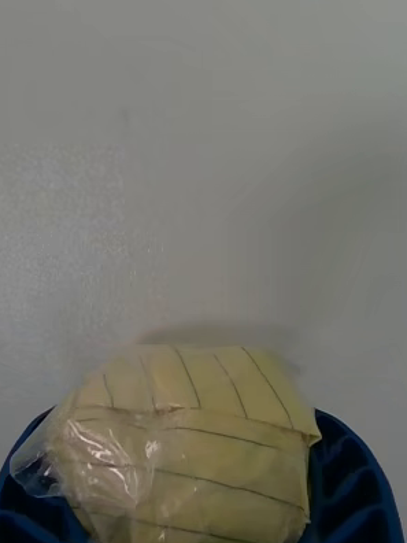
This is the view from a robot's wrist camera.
Tell me the distance from the viewpoint to the spot at pixel (274,102).

14.8 centimeters or so.

Tell me the distance from the viewpoint to the spot at pixel (81,440).

10.2 centimeters or so.

Tell me the distance from the viewpoint to the spot at pixel (347,151).

14.9 centimeters or so.

Tell me the distance from the viewpoint to the spot at pixel (222,269).

14.9 centimeters or so.

Tell me the distance from the viewpoint to the spot at pixel (122,66).

14.5 centimeters or so.

